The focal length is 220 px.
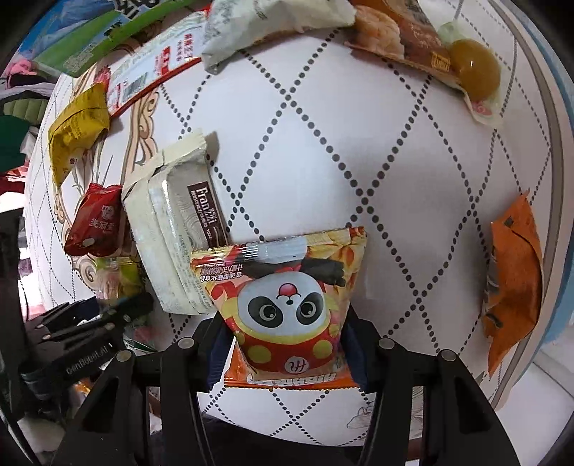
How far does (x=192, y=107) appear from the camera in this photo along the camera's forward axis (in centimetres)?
12.6

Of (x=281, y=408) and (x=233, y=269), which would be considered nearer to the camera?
(x=233, y=269)

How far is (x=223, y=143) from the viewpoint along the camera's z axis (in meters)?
0.12

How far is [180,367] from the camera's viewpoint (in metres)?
0.06

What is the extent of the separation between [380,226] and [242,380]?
4.11 inches

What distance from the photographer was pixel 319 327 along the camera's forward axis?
81 mm

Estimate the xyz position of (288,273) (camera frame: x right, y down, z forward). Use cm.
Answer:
(0.1, 1.1, 8.2)

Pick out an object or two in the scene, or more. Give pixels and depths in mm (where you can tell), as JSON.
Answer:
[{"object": "red packet", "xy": [96, 222]}, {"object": "white biscuit pack", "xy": [179, 233]}, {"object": "orange packet", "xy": [513, 279]}, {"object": "yellow packet", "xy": [75, 132]}, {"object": "jelly cup", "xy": [473, 67]}, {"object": "panda-print snack packet", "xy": [284, 298], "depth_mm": 81}]

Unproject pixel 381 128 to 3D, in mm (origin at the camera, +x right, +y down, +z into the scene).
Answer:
(53, -64, 104)

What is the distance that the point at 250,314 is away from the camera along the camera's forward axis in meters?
0.08

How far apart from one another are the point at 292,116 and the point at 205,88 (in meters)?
0.07

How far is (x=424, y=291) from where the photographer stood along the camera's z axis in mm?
111

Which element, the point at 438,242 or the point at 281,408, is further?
the point at 281,408

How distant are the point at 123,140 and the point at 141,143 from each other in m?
0.03

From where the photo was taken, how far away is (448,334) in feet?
0.36

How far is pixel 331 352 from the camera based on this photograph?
0.08 metres

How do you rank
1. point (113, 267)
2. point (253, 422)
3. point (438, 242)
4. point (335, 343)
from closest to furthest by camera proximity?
point (335, 343), point (438, 242), point (113, 267), point (253, 422)
